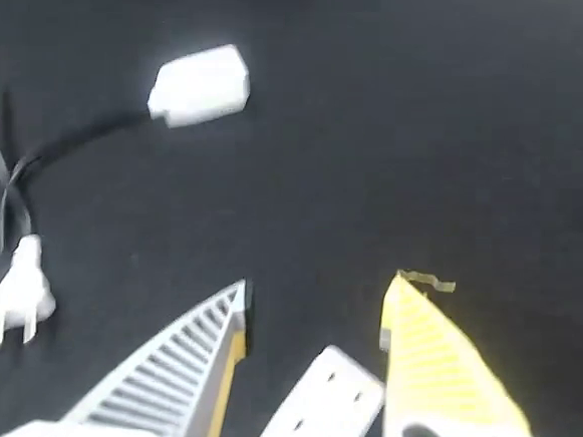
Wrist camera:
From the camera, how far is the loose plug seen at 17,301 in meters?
0.191
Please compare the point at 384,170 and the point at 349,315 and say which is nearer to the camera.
point at 349,315
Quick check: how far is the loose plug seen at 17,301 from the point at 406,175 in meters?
0.211
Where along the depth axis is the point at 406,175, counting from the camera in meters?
0.272
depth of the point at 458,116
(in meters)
0.306
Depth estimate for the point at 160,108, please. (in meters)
0.271
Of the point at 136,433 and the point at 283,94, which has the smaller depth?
point at 136,433
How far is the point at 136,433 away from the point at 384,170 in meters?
0.223
